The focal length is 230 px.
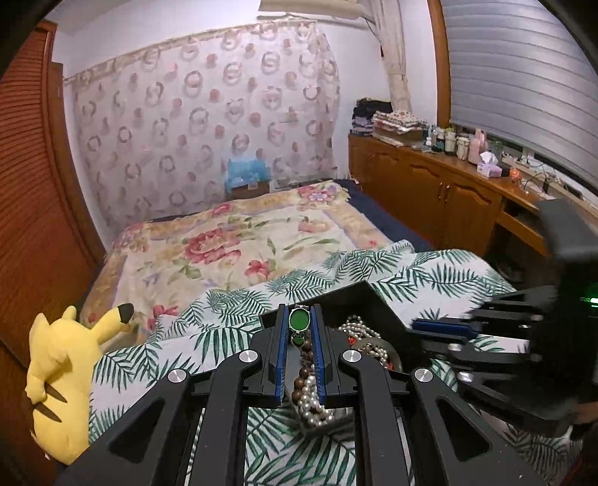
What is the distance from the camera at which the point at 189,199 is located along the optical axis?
1839 mm

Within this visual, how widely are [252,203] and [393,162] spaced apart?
3.572 feet

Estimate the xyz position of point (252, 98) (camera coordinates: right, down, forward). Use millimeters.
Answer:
(-379, -1183, 1611)

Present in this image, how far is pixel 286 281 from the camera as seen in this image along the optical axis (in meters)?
0.74

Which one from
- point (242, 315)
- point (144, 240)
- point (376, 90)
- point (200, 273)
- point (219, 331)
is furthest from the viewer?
point (376, 90)

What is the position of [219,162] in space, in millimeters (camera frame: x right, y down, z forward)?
(-663, -682, 1797)

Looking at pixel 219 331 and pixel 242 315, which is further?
pixel 242 315

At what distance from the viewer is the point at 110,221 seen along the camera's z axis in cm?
161.7

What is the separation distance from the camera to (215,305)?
60.9 cm

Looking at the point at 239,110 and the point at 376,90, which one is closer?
the point at 239,110

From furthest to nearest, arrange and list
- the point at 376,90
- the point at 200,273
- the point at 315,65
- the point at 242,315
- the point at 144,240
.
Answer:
1. the point at 376,90
2. the point at 315,65
3. the point at 144,240
4. the point at 200,273
5. the point at 242,315

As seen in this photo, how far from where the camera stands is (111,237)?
1685 mm

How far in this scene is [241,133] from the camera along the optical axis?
174.5 cm

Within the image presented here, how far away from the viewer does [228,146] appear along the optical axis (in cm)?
176.1

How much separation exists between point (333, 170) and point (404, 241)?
1448 millimetres

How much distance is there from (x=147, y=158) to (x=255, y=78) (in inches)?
42.81

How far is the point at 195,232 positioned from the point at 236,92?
1.25 m

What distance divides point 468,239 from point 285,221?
3.473 ft

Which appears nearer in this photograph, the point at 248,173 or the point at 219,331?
the point at 219,331

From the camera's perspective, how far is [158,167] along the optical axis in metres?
1.60

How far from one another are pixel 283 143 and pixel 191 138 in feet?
2.58

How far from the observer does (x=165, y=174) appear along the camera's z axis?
64.98 inches

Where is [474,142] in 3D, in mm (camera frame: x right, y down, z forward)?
(1108, -653, 1061)
